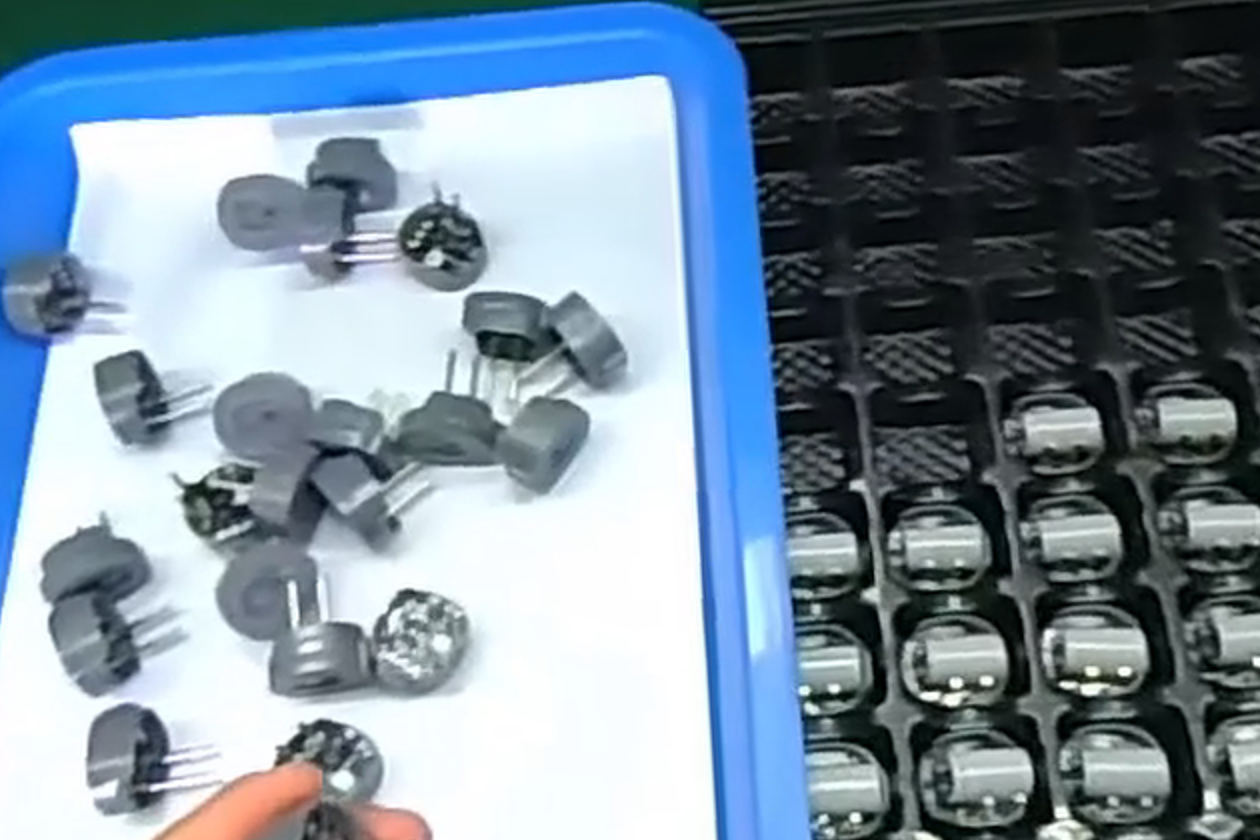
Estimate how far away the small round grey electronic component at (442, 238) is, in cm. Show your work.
Edge pixels: (442, 197), (442, 292)
Actual size ≈ 3.1 cm
Apparent size = 292 − 197 = 95 px
Focal length ≈ 1370 px
Depth = focal length × actual size ÷ apparent size = 1370 × 3.1 ÷ 95 = 44.7 cm
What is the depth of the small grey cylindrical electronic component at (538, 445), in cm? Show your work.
Edge pixels: (574, 402), (511, 480)
Actual size ≈ 3.1 cm
Apparent size = √((574 − 511)² + (480 − 402)²) = 100 px
Depth = focal length × actual size ÷ apparent size = 1370 × 3.1 ÷ 100 = 42.5 cm
